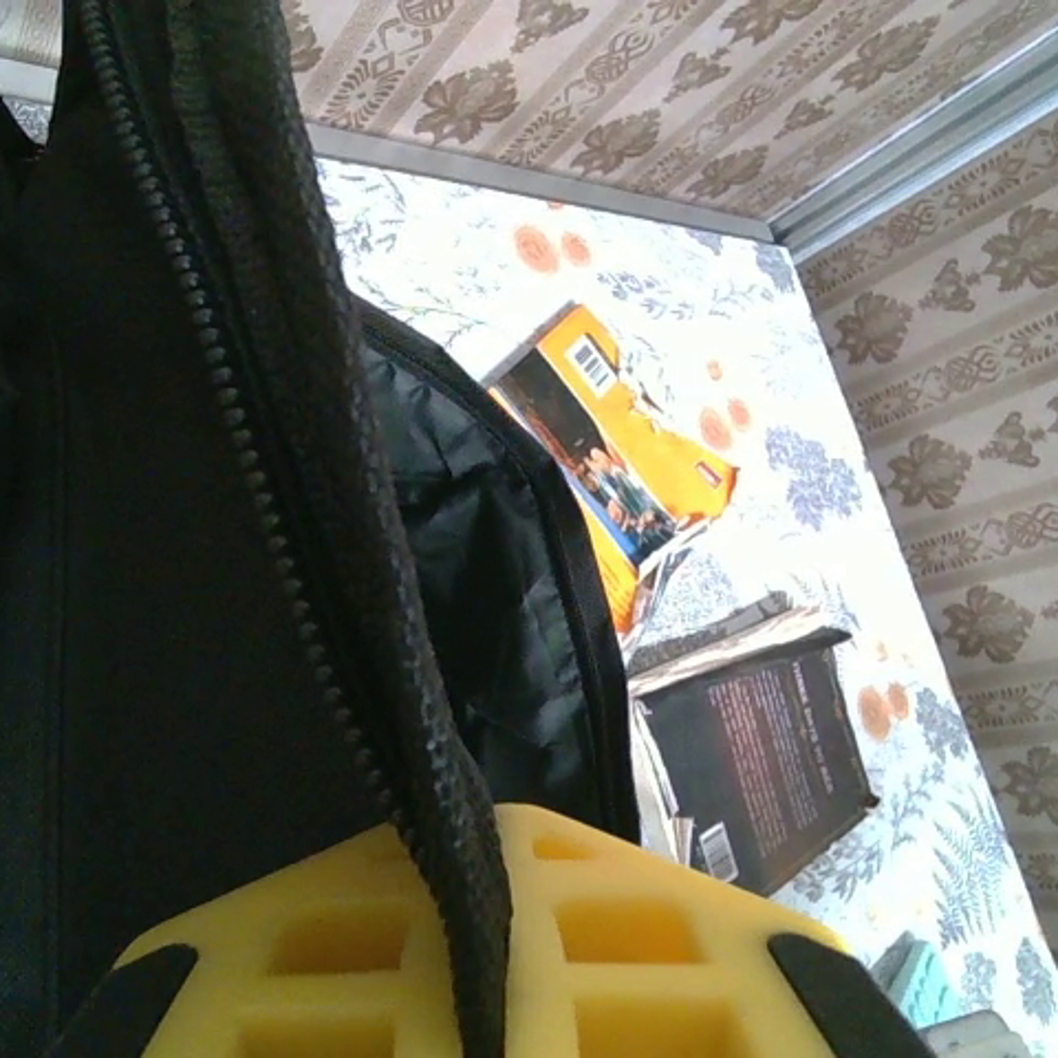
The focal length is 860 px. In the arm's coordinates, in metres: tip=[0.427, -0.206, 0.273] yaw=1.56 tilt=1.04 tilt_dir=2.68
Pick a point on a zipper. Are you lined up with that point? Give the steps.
Zipper: pixel (578, 585)
Where the gripper would land if it went straight down: (36, 901)
Gap right in the picture ≈ 0.135 m
Gap up in the picture ≈ 0.099 m
Picture right, in the arm's axes = (cos(yaw), sin(yaw)) = (cos(1.56), sin(1.56)) = (0.011, 1.000)
Picture up, in the arm's axes = (-sin(yaw), cos(yaw)) = (-1.000, 0.011)
Move = gap right × picture right + gap up × picture up = 0.135 × (0.011, 1.000) + 0.099 × (-1.000, 0.011) = (-0.098, 0.136) m
Target = tip + move = (0.427, -0.206) + (-0.098, 0.136) = (0.329, -0.070) m
Length of the move = √((-0.098)² + 0.136²) = 0.168 m
Lined up (within 0.02 m)? 0.168 ≥ 0.02, so no
